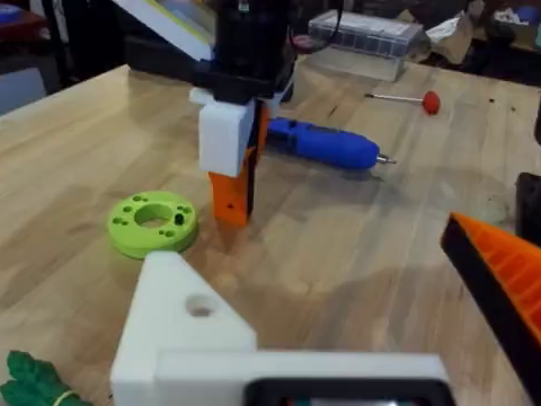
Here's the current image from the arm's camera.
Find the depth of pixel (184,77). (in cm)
73 cm.
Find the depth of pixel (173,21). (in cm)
31 cm.
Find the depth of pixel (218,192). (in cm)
42 cm.
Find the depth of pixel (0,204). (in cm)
43 cm.
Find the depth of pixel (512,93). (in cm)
80 cm.
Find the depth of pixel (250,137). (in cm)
36 cm.
